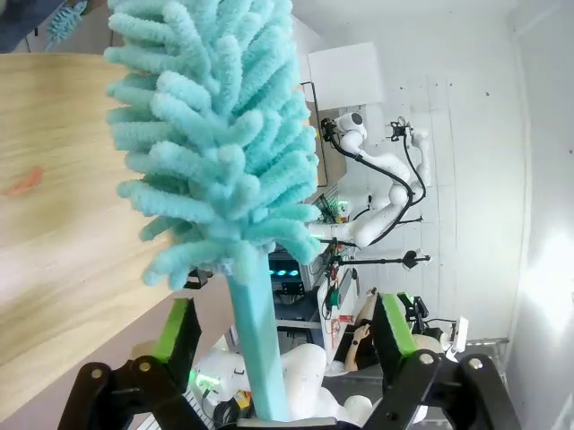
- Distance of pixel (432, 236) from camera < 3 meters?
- nope
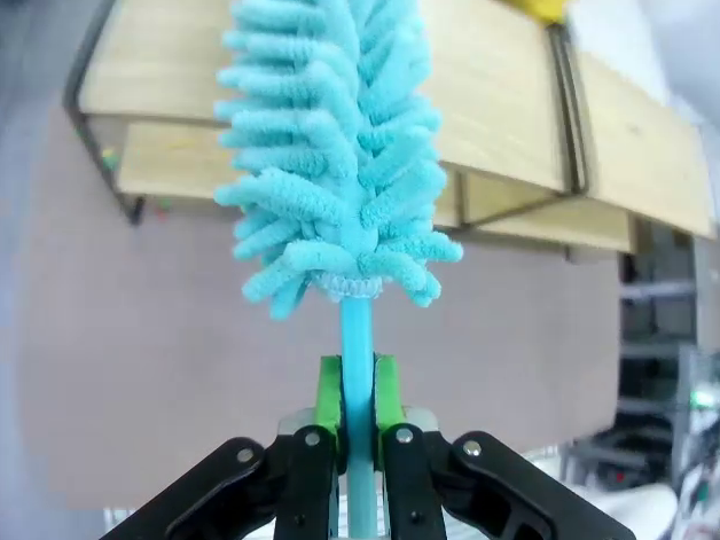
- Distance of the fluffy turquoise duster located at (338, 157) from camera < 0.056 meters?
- nope
